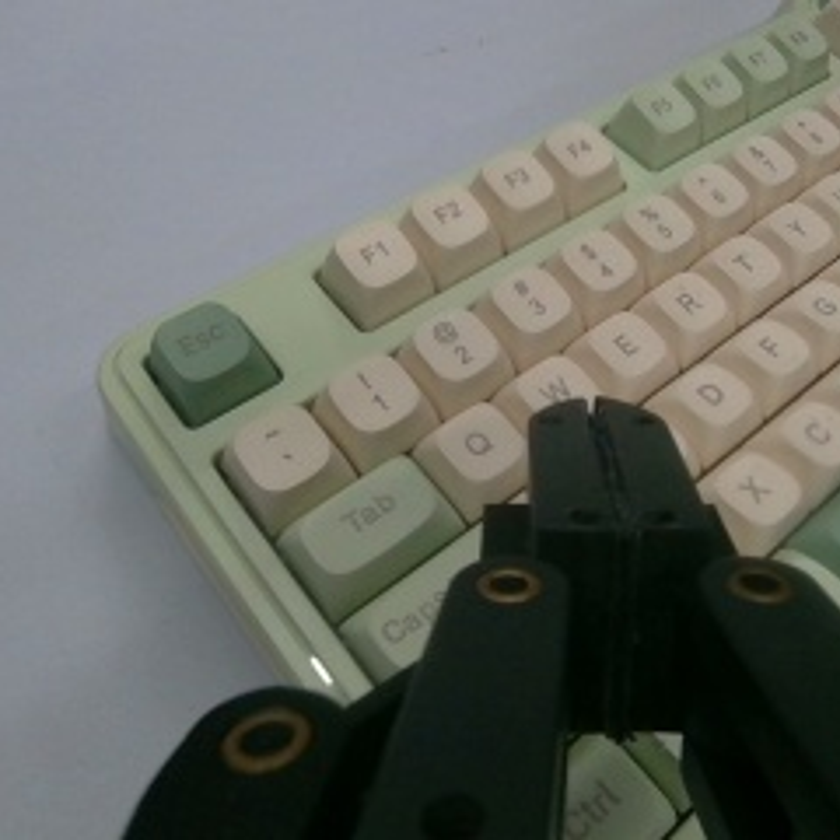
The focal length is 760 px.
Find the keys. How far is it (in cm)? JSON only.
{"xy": [680, 351], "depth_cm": 15.8}
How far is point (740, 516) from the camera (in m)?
0.135
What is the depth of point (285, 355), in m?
0.148
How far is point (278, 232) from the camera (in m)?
0.207
